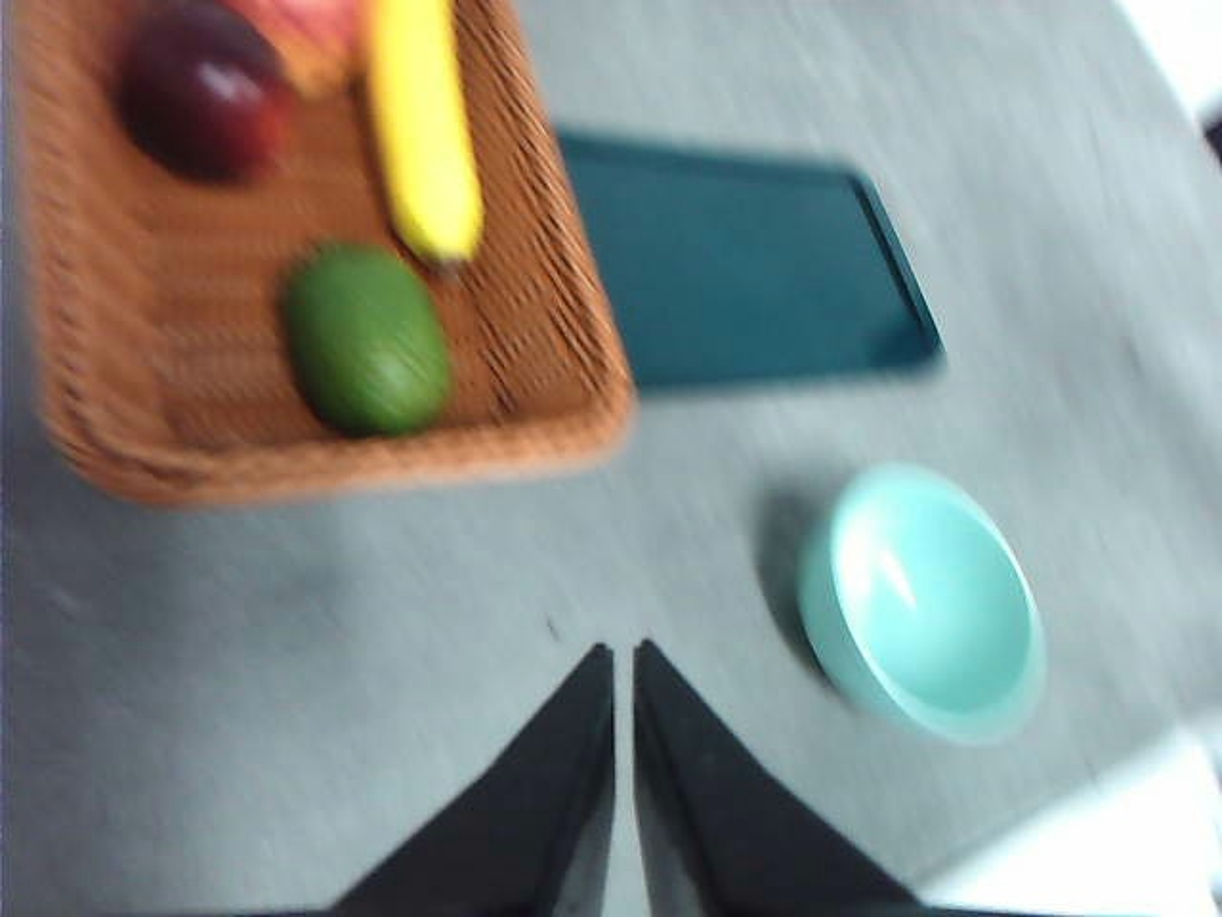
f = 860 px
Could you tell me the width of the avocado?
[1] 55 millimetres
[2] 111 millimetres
1

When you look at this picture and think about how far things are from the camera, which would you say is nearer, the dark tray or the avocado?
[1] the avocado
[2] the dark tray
1

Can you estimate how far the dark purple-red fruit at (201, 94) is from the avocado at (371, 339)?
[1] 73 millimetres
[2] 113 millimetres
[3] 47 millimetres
2

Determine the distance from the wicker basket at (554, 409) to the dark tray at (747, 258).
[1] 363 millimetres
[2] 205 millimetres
2

